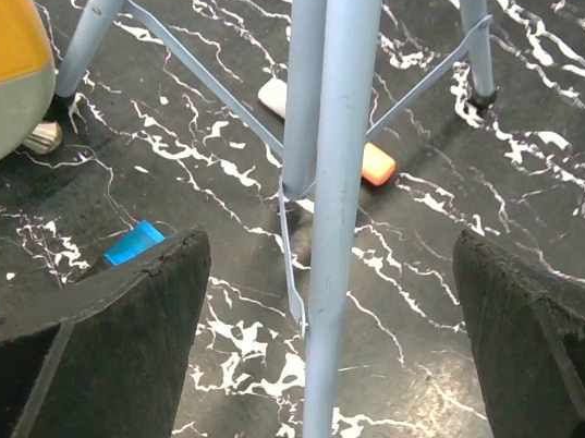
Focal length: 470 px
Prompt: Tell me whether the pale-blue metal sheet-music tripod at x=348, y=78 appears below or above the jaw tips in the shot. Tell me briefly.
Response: In the shot, the pale-blue metal sheet-music tripod at x=348, y=78 is above the jaw tips.

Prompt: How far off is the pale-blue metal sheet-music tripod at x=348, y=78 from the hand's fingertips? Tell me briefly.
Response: approx 5.4 centimetres

